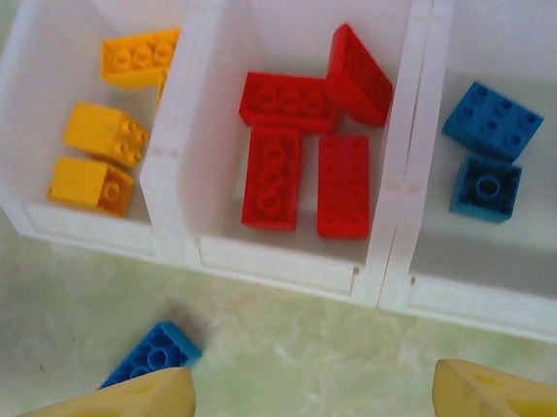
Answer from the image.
**Question:** Is a leftward move in the image the correct choice for getting from the blue lego located at (489, 123) to the red lego located at (359, 86)?
A: yes B: no
**Answer:** A

**Question:** Shifting my gaze from the red lego located at (359, 86) to the blue lego located at (489, 123) in this shot, do my eyes move right or left?
A: left B: right
**Answer:** B

